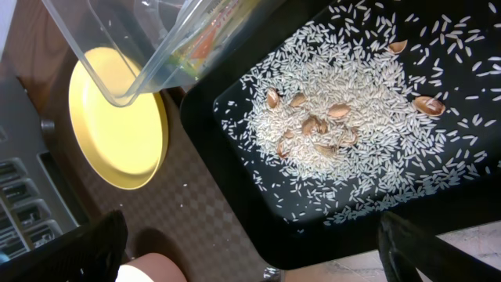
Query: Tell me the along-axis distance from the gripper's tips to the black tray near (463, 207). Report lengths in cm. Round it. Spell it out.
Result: Seven centimetres.
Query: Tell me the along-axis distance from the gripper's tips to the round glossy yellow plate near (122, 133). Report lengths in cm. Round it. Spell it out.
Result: Twenty-five centimetres.
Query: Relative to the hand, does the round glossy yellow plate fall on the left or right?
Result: Left.
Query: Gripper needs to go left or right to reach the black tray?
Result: Right.
